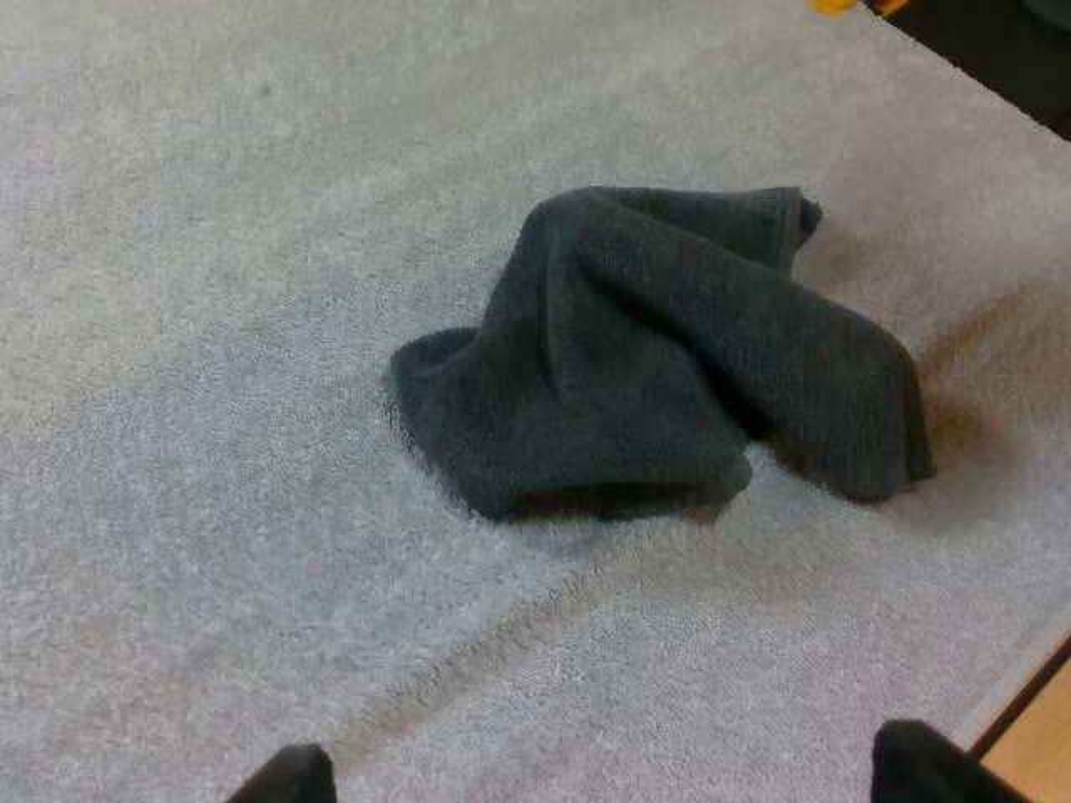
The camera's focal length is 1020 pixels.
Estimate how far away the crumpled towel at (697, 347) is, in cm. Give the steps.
Physical span ≈ 21.5 cm
Endpoints: (393, 368), (890, 334)
Span in the image = √((890 − 393)² + (368 − 334)²) = 498 px
Distance from the camera = focal length × physical span ÷ span in the image = 1020 × 21.5 ÷ 498 = 44.0 cm
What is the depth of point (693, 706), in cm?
38.2
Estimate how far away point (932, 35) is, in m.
0.719
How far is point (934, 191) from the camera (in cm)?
57.4
